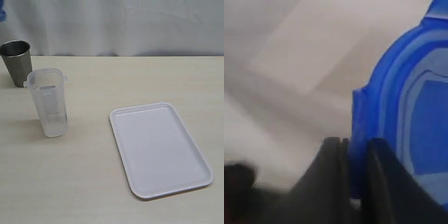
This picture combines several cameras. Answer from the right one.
> how far is the spot at x=332, y=94 from the spot at x=362, y=70 in real life
4.3 cm
> how far is the spot at x=401, y=197 from the spot at x=301, y=44 in real life
28.0 cm
> how far is the spot at x=245, y=57 from the spot at x=336, y=63 in real life
8.7 cm
